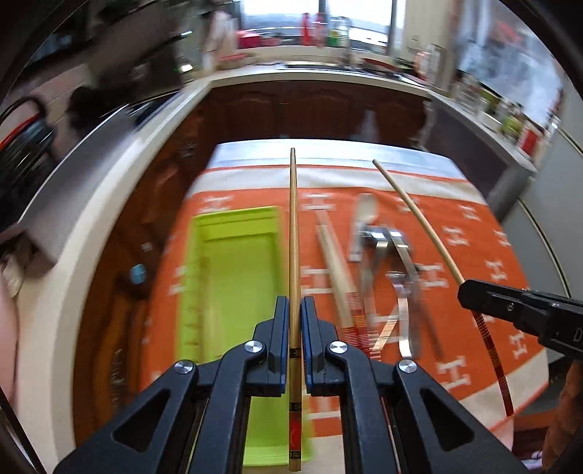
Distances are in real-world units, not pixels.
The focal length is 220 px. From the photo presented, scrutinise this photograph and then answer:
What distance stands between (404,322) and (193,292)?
0.265 m

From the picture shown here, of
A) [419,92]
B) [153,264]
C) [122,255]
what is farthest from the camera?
[419,92]

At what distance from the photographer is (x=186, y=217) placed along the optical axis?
0.360 m

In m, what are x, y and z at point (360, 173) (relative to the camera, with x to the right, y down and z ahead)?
(0.144, -0.150, 0.426)

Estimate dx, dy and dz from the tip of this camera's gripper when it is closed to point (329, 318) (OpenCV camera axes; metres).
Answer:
(0.047, 0.051, 0.126)

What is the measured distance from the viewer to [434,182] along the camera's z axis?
429mm

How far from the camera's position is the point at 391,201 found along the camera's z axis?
37.8 cm

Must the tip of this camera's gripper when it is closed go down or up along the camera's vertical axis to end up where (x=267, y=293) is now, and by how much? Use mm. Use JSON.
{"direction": "down", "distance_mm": 23}

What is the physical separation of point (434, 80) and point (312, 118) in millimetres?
746

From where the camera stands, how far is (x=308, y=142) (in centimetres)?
51.6

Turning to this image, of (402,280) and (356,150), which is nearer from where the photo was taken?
(402,280)

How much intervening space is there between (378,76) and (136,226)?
46.50 inches

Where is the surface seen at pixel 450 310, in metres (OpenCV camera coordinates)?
(0.231, 0.091, 0.253)

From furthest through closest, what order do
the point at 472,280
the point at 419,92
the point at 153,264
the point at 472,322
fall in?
1. the point at 419,92
2. the point at 153,264
3. the point at 472,322
4. the point at 472,280

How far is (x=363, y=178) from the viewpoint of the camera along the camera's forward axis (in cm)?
41.7

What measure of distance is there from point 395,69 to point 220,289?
1.339 metres

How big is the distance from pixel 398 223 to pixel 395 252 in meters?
0.076

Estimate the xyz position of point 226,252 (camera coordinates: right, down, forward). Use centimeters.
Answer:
(-9.1, 0.7, 31.1)

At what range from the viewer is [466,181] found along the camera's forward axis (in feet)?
1.419

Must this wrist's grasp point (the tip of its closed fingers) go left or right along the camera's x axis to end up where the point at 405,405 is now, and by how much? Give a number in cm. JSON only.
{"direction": "right", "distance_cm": 3.5}

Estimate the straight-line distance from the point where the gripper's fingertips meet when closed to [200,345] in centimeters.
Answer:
16.4

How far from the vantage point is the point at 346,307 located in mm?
259

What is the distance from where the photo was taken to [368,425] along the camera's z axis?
44 mm

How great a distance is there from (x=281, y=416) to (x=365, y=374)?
186 millimetres

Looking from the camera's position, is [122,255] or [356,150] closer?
[122,255]

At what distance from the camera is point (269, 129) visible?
97.2cm

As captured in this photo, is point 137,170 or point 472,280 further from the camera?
point 137,170
